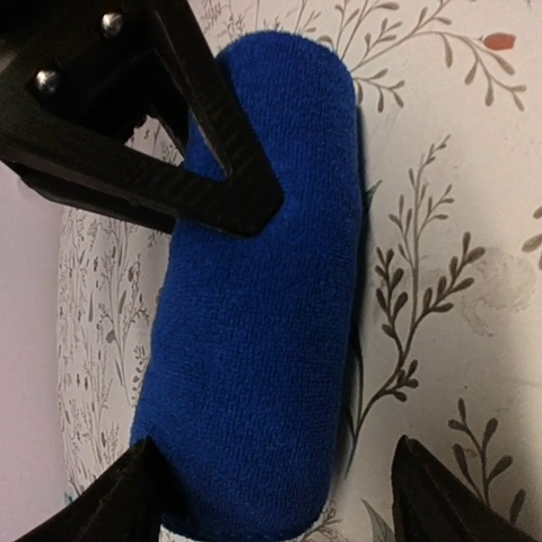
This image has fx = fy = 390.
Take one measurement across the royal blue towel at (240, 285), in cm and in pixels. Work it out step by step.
Real size ≈ 5.1 cm
Edge pixels: (166, 275), (352, 302)
Size in pixels = sqrt((352 - 166)^2 + (302 - 275)^2) = 188 px
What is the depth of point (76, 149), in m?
0.07
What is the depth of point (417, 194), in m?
0.11
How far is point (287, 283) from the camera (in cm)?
9.5
